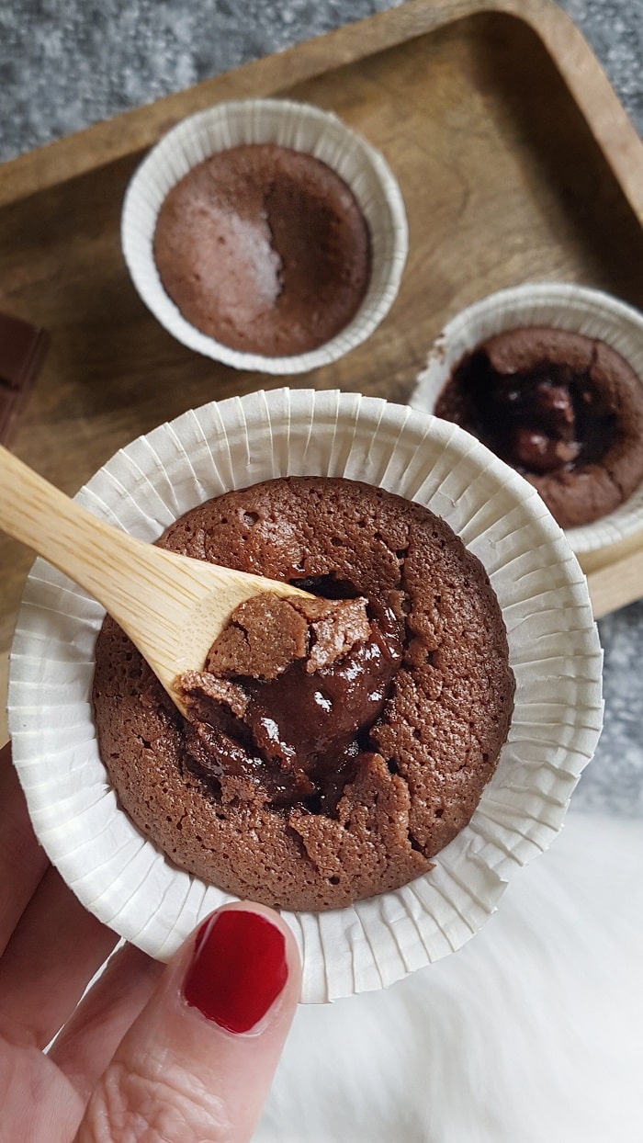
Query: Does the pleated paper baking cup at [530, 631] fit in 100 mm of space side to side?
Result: yes
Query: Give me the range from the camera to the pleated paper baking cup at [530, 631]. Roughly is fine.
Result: about 168 mm
